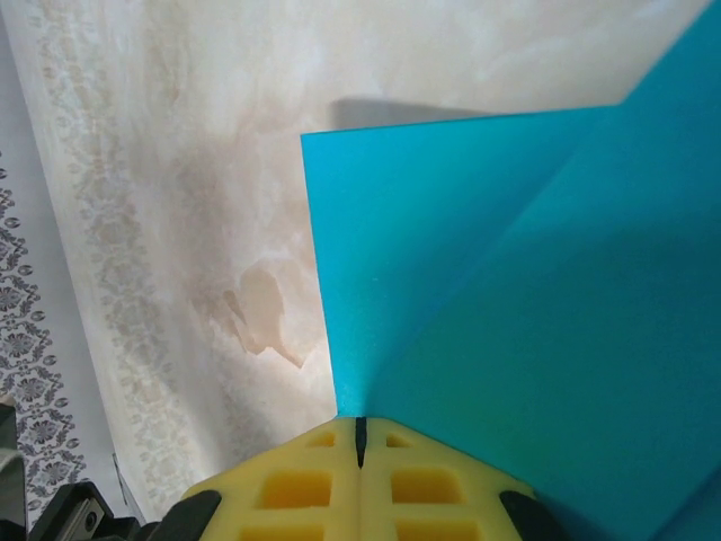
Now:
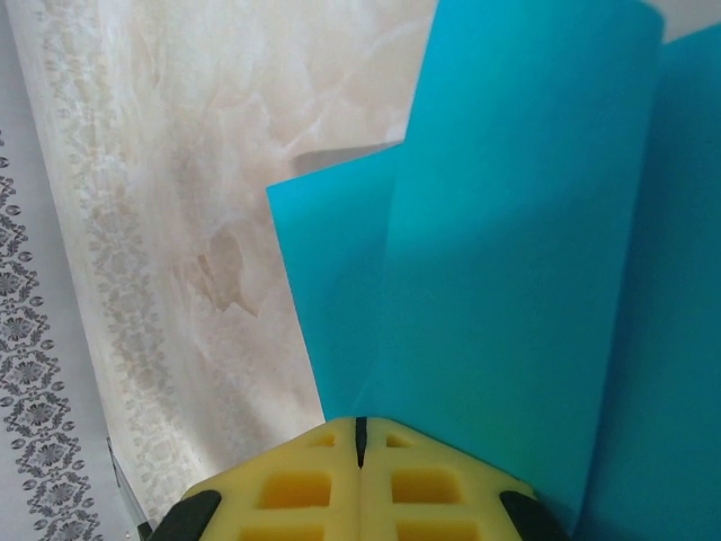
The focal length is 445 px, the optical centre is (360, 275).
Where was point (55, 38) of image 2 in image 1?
[53, 44]
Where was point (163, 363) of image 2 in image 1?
[179, 394]
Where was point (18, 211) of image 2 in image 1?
[17, 223]
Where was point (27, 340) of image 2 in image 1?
[29, 357]
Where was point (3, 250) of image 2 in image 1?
[3, 264]
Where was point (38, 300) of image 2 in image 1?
[40, 314]
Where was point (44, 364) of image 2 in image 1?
[47, 380]
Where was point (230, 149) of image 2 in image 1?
[270, 178]
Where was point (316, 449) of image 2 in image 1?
on the gripper
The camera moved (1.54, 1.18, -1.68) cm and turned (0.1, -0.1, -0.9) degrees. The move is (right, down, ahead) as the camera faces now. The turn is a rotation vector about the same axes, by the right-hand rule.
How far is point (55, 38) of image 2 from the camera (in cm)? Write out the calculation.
Same point in image 1: (53, 44)
Lens distortion: small
Corrected for the turn = (53, 44) rotated by (-0.1, 0.1, 0.9) degrees = (58, 40)
Disparity in x = 58 - 55 = 3 px, too small to triangulate
Depth: about 30.2 cm
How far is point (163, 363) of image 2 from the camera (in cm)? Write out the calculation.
Same point in image 1: (179, 394)
Lens distortion: small
Corrected for the turn = (179, 394) rotated by (-0.1, 0.1, 0.9) degrees = (178, 392)
Disparity in y = 392 - 363 = 29 px
Pixels from centre = 392 - 275 = 117 px
Depth = (focal length * move down - pixels from centre * move ahead) / disparity = (445 * 1.18 - 117 * (-1.68)) / 29 = (525.1 - (-196.56)) / 29 = 721.66 / 29 = 24.9 cm
